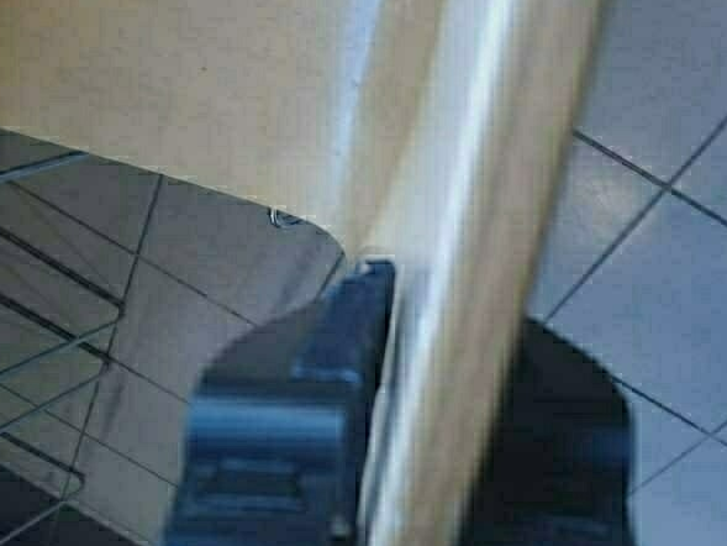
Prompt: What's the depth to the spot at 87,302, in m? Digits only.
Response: 1.29

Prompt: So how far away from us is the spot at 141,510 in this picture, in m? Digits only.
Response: 1.61

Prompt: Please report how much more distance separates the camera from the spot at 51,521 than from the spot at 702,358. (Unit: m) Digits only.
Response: 0.78

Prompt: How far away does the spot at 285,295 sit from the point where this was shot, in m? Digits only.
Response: 1.18

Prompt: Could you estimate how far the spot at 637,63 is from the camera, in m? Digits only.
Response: 0.77

